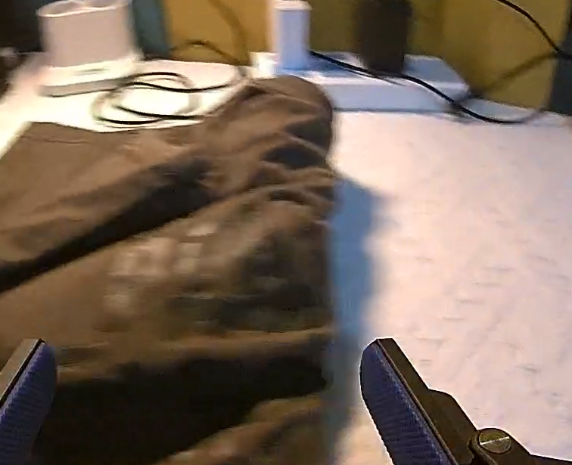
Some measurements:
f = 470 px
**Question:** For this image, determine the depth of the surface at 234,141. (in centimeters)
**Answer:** 25.8 cm.

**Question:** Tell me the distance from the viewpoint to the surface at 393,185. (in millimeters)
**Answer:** 314 mm.

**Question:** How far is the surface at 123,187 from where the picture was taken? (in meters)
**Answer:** 0.211 m.

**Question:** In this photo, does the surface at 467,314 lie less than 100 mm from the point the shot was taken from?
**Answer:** No.

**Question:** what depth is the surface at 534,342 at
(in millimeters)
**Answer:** 217 mm.

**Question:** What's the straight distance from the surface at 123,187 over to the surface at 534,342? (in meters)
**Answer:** 0.224 m.

